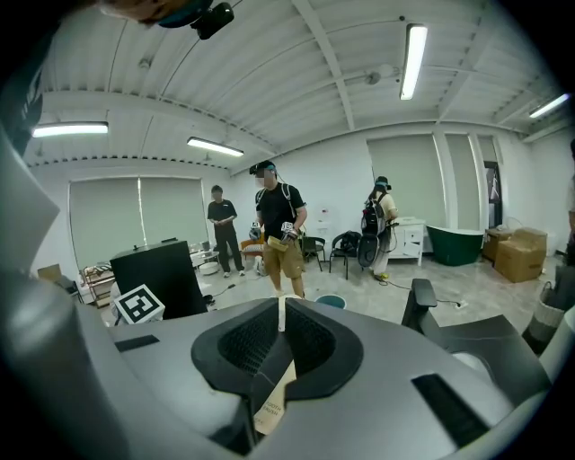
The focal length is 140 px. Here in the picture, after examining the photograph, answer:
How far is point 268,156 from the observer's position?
338.0 cm

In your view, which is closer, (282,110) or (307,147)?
(282,110)

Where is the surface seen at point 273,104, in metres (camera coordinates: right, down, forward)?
(-0.177, -1.999, 1.694)

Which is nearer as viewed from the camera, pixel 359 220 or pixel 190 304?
pixel 190 304

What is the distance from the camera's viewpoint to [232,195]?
4.36 metres

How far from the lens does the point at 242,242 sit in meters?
3.66

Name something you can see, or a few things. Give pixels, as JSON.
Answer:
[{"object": "thin beige printed packet", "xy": [271, 409]}]

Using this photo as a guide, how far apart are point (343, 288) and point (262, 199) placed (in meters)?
1.60

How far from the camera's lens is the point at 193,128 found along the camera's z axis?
165.5cm

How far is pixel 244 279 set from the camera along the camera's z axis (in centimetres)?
241.4

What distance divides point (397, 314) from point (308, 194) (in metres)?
2.73

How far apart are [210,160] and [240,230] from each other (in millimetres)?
2323

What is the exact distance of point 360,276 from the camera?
1.96 metres

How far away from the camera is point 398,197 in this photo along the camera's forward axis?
223.3 centimetres

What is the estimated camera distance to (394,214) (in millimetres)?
1405

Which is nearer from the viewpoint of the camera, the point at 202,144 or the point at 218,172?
the point at 202,144

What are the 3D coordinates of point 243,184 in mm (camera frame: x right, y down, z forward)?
(-1282, -1449, 4049)

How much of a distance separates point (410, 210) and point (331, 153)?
6.709 feet
